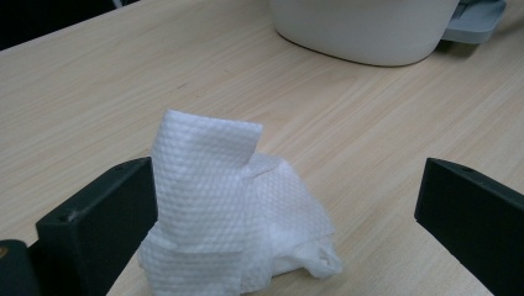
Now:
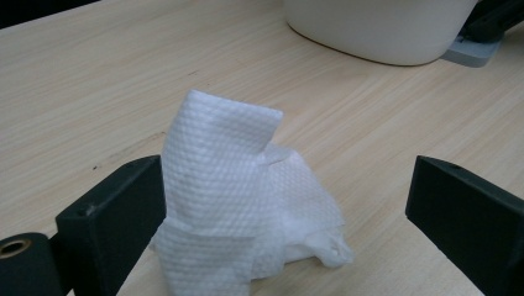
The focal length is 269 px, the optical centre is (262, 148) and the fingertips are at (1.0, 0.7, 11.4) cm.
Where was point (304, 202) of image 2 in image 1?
[292, 212]
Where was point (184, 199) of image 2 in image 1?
[168, 217]
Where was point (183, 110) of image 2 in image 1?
[161, 130]
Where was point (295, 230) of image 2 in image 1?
[283, 241]
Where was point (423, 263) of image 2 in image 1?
[414, 269]
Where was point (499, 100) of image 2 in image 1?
[489, 96]
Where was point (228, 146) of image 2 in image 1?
[209, 163]
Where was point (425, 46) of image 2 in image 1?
[412, 46]
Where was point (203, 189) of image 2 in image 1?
[185, 207]
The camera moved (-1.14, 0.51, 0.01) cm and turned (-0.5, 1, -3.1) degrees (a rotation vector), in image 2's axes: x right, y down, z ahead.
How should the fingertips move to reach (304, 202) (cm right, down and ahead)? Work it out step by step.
Same point in image 1: (292, 212)
Lens distortion: small
Without the rotation = (292, 212) rotated by (0.5, -1, 3.1) degrees = (284, 211)
Shift in x = 284 − 304 = -20 px
Pixels from centre = 284 − 262 = 22 px
Depth = (focal length × move right − pixels from centre × move ahead) / shift = (269 × (-1.14) − 22 × 0.01) / (-20) = (-306.66 − 0.22) / (-20) = -306.88 / (-20) = 15.3 cm
Right of the camera = (x − centre x) × depth / focal length = (304 − 262) × 15.3 / 269 = 2.4 cm
Down from the camera = (y − centre y) × depth / focal length = (202 − 148) × 15.3 / 269 = 3.1 cm
Offset = (right, down, depth) − fingertips = (2.4, 3.1, 15.3) − (1.0, 0.7, 11.4) = (1.4, 2.4, 3.9) cm
Between the fingers? no
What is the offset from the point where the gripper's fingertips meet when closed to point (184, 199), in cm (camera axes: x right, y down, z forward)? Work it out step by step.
Same point in image 1: (168, 217)
Lens distortion: small
Without the rotation = (168, 217) rotated by (0.5, -1, 3.1) degrees = (159, 210)
Shift in x = 159 − 184 = -25 px
Pixels from centre = 159 − 262 = -103 px
Depth = (focal length × move right − pixels from centre × move ahead) / shift = (269 × (-1.14) − (-103) × 0.01) / (-25) = (-306.66 − (-1.03)) / (-25) = -305.63 / (-25) = 12.2 cm
Right of the camera = (x − centre x) × depth / focal length = (184 − 262) × 12.2 / 269 = -3.5 cm
Down from the camera = (y − centre y) × depth / focal length = (199 − 148) × 12.2 / 269 = 2.3 cm
Offset = (right, down, depth) − fingertips = (-3.5, 2.3, 12.2) − (1.0, 0.7, 11.4) = (-4.5, 1.6, 0.8) cm
Between the fingers? maybe
